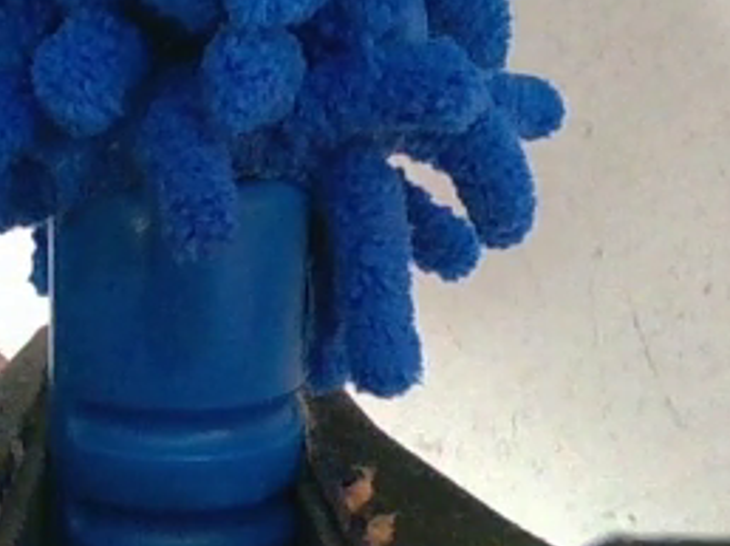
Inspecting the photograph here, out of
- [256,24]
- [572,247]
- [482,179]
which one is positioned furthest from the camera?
[572,247]

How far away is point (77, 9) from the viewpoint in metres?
0.09

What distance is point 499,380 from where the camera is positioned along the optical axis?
0.694ft

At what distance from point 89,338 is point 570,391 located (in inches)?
5.17

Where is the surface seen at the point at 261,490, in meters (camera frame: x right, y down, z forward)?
(-0.009, 0.019, 0.100)

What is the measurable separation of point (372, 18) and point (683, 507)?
15.2 cm

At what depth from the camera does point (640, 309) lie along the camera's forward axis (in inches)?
8.32

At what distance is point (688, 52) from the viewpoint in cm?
20.6

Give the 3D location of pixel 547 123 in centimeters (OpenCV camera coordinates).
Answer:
(1.9, -1.6, 12.0)

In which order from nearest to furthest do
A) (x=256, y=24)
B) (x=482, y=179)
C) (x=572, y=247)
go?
(x=256, y=24) < (x=482, y=179) < (x=572, y=247)

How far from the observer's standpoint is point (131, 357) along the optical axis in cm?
9.6

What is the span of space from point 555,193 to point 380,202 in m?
0.11

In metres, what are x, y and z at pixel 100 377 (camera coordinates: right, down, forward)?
(-0.023, 0.009, 0.097)

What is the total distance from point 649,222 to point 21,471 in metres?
0.14

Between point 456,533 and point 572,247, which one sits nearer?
point 456,533

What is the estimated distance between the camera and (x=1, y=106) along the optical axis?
0.09 meters

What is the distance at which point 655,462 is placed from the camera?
215mm

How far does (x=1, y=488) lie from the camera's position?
0.291ft

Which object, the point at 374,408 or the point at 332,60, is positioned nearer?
the point at 332,60

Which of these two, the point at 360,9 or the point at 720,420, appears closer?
the point at 360,9

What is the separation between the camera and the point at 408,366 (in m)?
0.10

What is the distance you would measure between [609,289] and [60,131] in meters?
0.14
